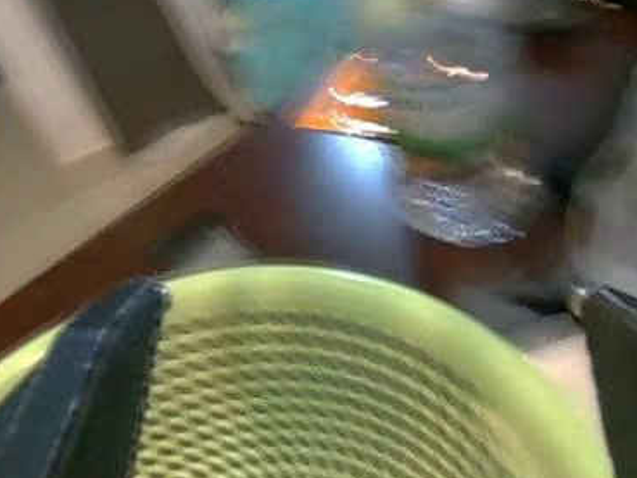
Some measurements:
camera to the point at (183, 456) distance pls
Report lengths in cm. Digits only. 30.8
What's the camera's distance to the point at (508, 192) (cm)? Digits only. 39.6
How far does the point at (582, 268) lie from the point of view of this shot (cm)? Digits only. 32.4
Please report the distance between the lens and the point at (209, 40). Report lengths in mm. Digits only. 1018
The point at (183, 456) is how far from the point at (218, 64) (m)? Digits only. 0.825
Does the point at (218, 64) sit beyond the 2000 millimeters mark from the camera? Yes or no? No
